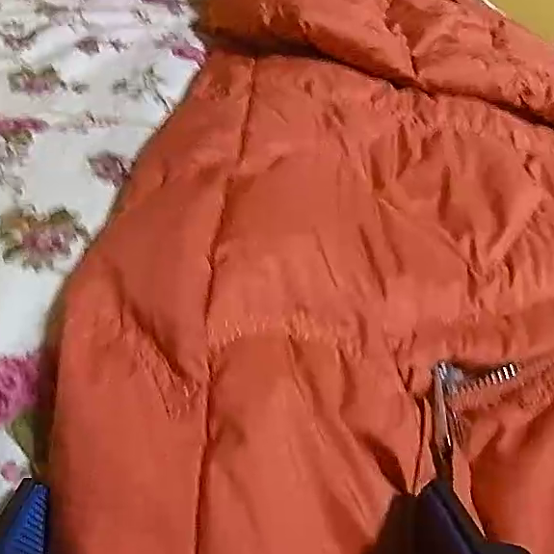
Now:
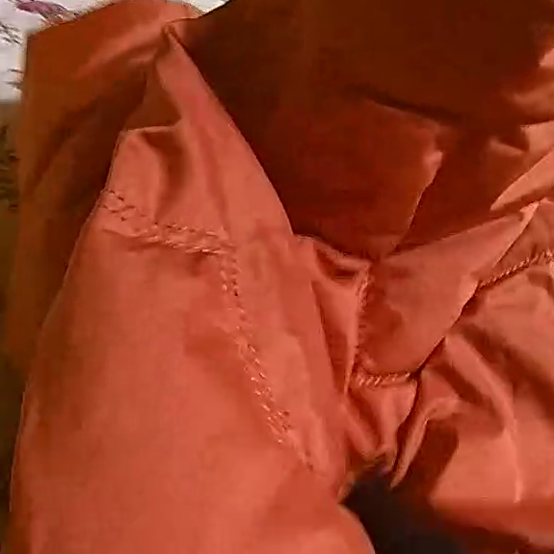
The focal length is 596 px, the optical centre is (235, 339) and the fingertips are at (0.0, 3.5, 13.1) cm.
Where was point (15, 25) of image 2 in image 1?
[145, 11]
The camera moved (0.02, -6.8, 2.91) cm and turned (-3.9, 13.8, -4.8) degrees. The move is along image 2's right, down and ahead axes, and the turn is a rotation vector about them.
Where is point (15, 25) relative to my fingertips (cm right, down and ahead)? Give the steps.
In image 1: (145, 11)
Lens distortion: significant, but it mostly cancels in the depth
Without the rotation = (145, 11) rotated by (3.9, -13.8, 4.8) degrees = (16, -82)
Shift in y = -82 − 25 = -107 px
Pixels from centre = -82 − 339 = -421 px
Depth = (focal length × move down − pixels from centre × move ahead) ÷ shift = (596 × (-6.8) − (-421) × 2.91) ÷ (-107) = (-4052.8 − (-1225.11)) ÷ (-107) = -2827.69 ÷ (-107) = 26.4 cm
Right of the camera ≈ -11.4 cm
Down from the camera ≈ -16.4 cm
From the fingertips = (right, down, depth) − fingertips = (-11.4, -16.4, 26.4) − (0.0, 3.5, 13.1) = (-11.4, -19.9, 13.3) cm
Between the fingers? no
